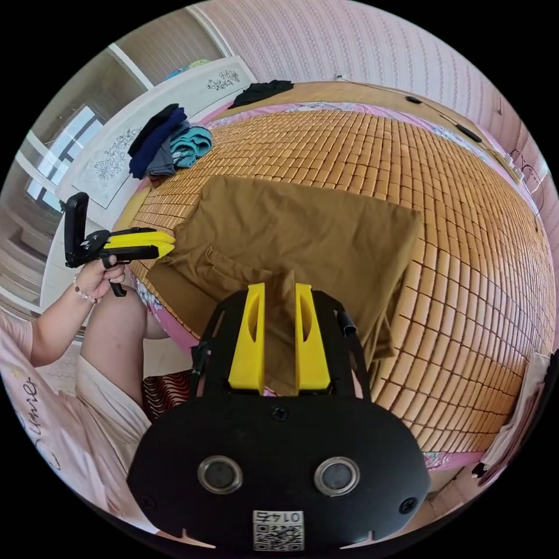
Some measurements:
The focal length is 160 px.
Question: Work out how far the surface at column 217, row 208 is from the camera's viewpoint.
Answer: Approximately 31.0 cm.

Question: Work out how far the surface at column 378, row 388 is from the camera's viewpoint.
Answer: Approximately 14.5 cm.

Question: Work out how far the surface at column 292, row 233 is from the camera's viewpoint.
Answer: Approximately 23.9 cm.

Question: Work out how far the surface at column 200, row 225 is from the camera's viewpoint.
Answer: Approximately 31.2 cm.

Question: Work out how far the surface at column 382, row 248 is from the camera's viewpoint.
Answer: Approximately 18.1 cm.

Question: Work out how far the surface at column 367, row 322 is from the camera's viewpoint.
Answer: Approximately 16.6 cm.

